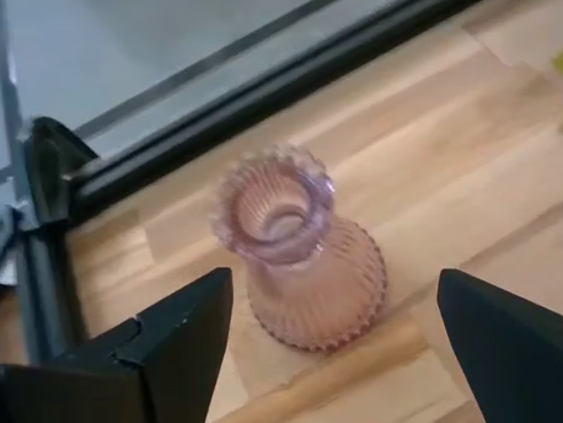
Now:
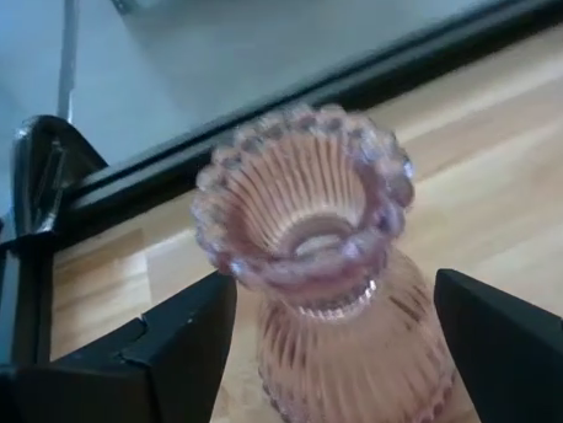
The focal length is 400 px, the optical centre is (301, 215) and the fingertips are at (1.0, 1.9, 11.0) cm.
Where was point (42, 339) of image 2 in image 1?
[72, 300]
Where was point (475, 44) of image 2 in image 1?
[390, 37]
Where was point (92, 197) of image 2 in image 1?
[93, 187]
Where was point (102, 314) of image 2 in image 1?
[116, 277]
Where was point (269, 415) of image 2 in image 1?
[260, 332]
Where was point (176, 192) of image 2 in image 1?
[160, 175]
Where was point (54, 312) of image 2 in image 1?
[77, 279]
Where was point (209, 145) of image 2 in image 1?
[184, 136]
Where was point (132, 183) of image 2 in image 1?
[124, 173]
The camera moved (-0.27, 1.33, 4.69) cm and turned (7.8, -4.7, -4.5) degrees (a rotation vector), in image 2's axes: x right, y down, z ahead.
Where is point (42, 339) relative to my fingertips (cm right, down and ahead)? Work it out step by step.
Same point in image 1: (72, 300)
Lens distortion: small
Without the rotation = (72, 300) rotated by (-7.8, 4.7, 4.5) degrees = (99, 337)
Disparity in x = 99 - 42 = 57 px
Pixels from centre = 99 - 301 = -202 px
Depth = (focal length * move right - pixels from centre * move ahead) / disparity = (400 * (-0.27) - (-202) * 4.69) / 57 = (-108 - (-947.38)) / 57 = 839.38 / 57 = 14.7 cm
Right of the camera = (x - centre x) * depth / focal length = (42 - 301) * 14.7 / 400 = -9.5 cm
Down from the camera = (y - centre y) * depth / focal length = (339 - 215) * 14.7 / 400 = 4.6 cm
Offset = (right, down, depth) - fingertips = (-9.5, 4.6, 14.7) - (1.0, 1.9, 11.0) = (-10.5, 2.7, 3.7) cm
Would closing now pinch that exact spot? no
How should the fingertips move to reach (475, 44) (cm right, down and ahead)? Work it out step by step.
Same point in image 1: (390, 37)
Lens distortion: small
Without the rotation = (390, 37) rotated by (-7.8, 4.7, 4.5) degrees = (431, 104)
Disparity in y = 104 - 44 = 60 px
Pixels from centre = 104 - 215 = -111 px
Depth = (focal length * move down - pixels from centre * move ahead) / disparity = (400 * 1.33 - (-111) * 4.69) / 60 = (532 - (-520.59)) / 60 = 1052.59 / 60 = 17.5 cm
Right of the camera = (x - centre x) * depth / focal length = (475 - 301) * 17.5 / 400 = 7.6 cm
Down from the camera = (y - centre y) * depth / focal length = (44 - 215) * 17.5 / 400 = -7.5 cm
Offset = (right, down, depth) - fingertips = (7.6, -7.5, 17.5) - (1.0, 1.9, 11.0) = (6.6, -9.4, 6.5) cm
Would closing now pinch that exact spot? no
